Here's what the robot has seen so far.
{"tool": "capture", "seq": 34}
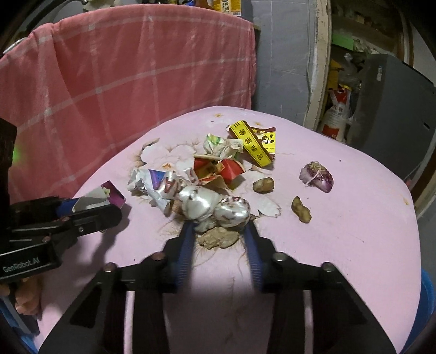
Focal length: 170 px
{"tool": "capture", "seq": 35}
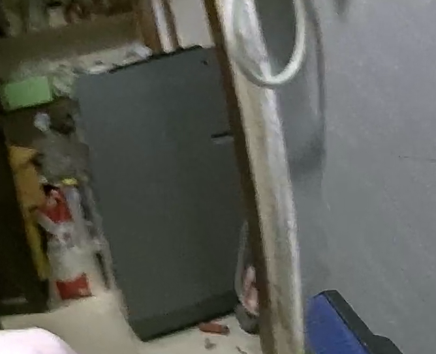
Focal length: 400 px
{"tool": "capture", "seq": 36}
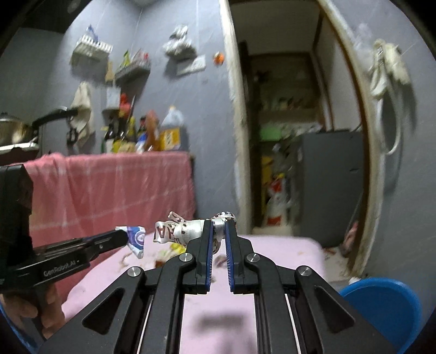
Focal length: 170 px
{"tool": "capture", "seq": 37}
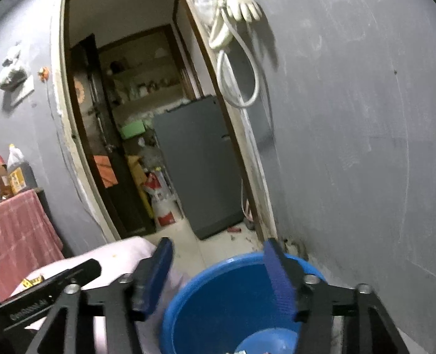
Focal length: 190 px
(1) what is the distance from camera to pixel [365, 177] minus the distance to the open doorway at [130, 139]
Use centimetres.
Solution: -125.4cm
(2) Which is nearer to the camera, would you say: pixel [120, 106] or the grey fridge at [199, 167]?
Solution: the grey fridge at [199, 167]
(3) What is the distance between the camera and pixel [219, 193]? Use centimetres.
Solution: 121.8cm
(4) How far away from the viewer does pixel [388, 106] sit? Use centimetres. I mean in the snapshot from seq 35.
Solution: 63.2cm
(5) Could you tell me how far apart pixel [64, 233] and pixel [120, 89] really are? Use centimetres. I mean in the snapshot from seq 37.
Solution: 164.8cm
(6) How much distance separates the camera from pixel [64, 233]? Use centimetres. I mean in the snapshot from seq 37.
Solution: 64.6cm
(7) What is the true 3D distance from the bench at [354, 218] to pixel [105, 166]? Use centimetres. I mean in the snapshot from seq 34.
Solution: 31.8cm
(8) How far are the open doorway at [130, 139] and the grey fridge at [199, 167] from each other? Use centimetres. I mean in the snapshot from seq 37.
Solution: 91.4cm
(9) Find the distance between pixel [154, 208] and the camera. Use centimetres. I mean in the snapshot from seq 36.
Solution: 53.9cm
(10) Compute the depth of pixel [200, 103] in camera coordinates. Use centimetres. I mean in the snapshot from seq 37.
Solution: 111.0cm
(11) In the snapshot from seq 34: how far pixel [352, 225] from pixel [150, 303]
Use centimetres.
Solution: 17.3cm
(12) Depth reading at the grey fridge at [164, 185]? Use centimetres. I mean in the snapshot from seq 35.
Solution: 116.6cm
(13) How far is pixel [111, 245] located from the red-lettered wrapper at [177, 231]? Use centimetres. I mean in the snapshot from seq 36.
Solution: 8.7cm
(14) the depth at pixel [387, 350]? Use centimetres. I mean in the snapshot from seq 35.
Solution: 8.3cm
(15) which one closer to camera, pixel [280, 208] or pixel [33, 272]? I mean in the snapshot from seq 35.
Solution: pixel [280, 208]
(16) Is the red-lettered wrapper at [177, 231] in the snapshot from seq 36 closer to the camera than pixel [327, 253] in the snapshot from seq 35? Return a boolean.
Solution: true
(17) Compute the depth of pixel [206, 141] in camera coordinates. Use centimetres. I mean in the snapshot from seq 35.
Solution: 120.7cm
